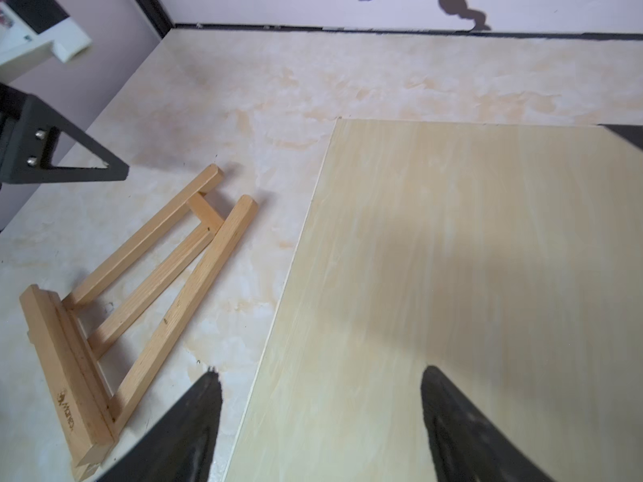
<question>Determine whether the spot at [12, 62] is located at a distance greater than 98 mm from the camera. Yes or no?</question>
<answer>yes</answer>
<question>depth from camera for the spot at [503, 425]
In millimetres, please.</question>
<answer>198 mm</answer>
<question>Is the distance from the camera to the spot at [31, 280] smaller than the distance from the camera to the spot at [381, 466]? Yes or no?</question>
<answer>no</answer>
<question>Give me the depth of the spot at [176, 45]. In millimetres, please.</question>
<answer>538 mm</answer>
